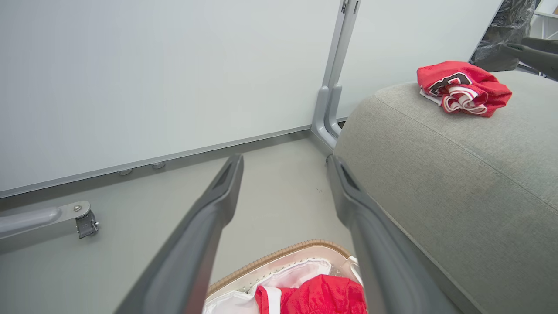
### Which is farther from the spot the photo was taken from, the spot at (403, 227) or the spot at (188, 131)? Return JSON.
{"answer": "spot at (188, 131)"}

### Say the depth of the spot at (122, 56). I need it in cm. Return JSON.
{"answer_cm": 42.4}

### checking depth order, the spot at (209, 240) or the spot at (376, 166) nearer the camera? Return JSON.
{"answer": "spot at (209, 240)"}

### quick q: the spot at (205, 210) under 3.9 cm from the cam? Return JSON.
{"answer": false}

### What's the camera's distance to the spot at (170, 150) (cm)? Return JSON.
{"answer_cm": 60.5}

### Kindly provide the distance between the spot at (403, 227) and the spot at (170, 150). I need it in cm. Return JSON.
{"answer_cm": 62.6}

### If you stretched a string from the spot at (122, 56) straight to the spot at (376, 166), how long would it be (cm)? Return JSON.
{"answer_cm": 59.8}

